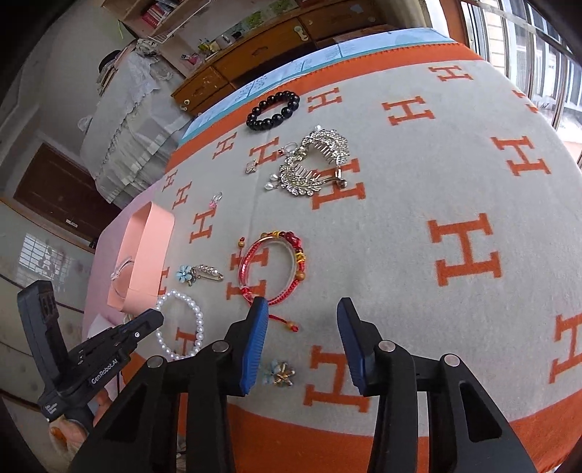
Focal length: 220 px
I'd like the distance from the camera to the spot at (453, 333).
about 113 mm

I'd like the distance from the camera to the spot at (220, 66).
about 919 mm

I'd like the distance from the camera to the spot at (156, 363).
about 62 mm

